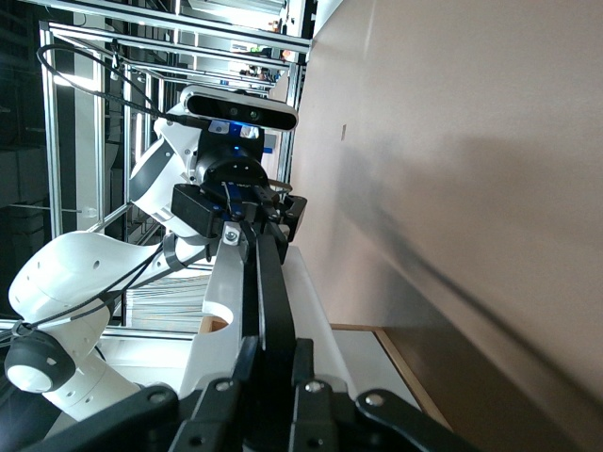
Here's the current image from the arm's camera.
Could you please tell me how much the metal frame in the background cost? I'm sorry, but the photo can't tell me what the frame cost.
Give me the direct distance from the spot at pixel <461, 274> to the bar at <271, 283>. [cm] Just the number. 17.0
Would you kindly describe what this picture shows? The picture shows a white robot arm carrying a camera beside a plain brownish surface, with a metal frame behind it and black gripper parts in the foreground.
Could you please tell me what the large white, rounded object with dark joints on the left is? It appears to be a robot arm.
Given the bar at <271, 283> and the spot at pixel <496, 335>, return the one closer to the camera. bar at <271, 283>
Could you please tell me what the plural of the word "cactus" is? The plural of "cactus" is "cacti", though "cactuses" is also accepted.
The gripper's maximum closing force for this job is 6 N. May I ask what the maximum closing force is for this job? The maximum closing force is 6 N.
